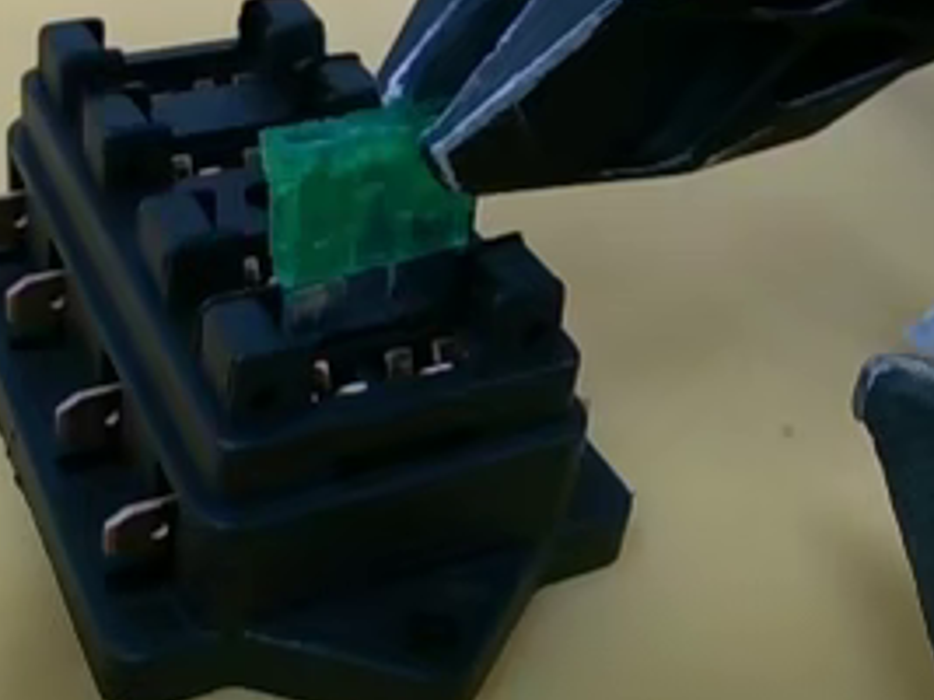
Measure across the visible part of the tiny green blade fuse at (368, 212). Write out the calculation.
Physical size ~ 1.3 cm
Endpoints: (344, 118), (382, 267)
Size in pixels = sqrt((382 - 344)**2 + (267 - 118)**2) = 154 px
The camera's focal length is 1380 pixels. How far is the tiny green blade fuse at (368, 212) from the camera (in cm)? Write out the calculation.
Depth = focal length * physical size / size in pixels = 1380 * 1.3 / 154 = 11.6 cm
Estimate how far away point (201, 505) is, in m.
0.11
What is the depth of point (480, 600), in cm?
12.1
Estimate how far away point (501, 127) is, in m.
0.10
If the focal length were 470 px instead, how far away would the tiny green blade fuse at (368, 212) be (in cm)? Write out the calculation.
Depth = focal length * physical size / size in pixels = 470 * 1.3 / 154 = 4.0 cm
